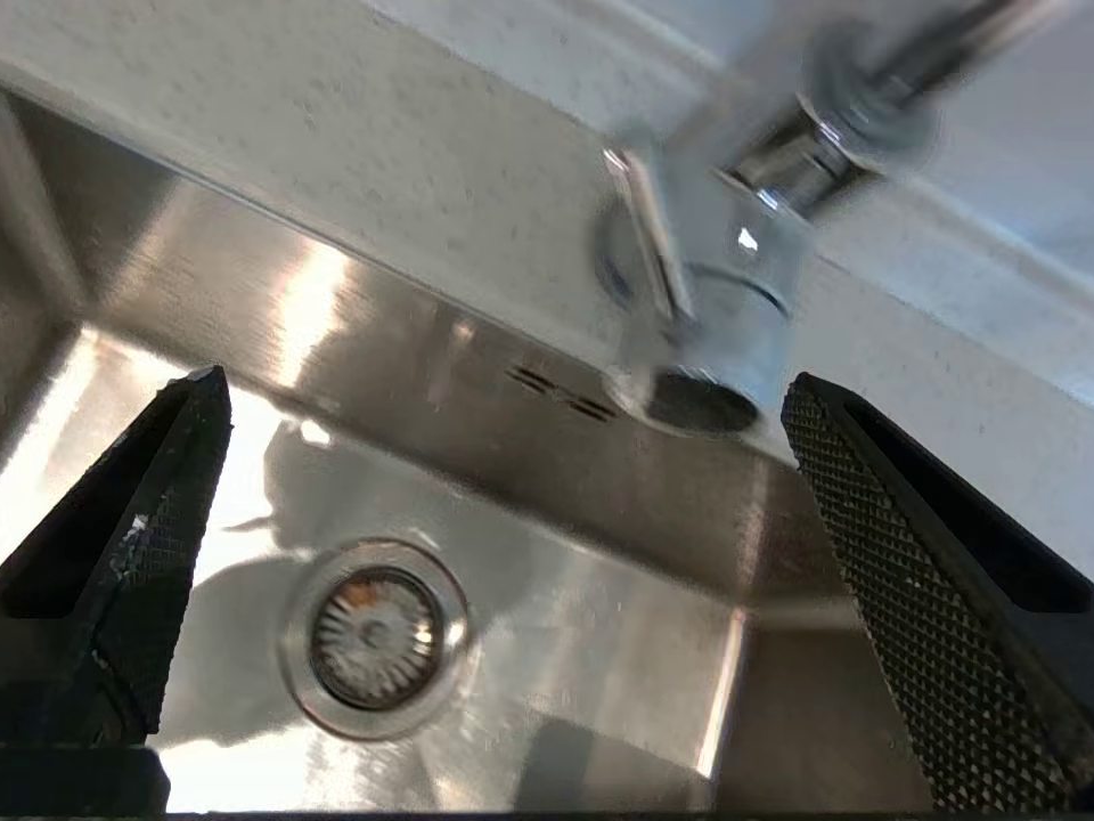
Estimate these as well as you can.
If a depth cutoff kept only the closer of the faucet at (709, 229) and the round drain at (375, 640), would the faucet at (709, 229) be kept?
A) yes
B) no
A

Should the photographer's focus distance for the round drain at (375, 640) be set nearer or farther compared with that for the faucet at (709, 229)?
A) nearer
B) farther
B

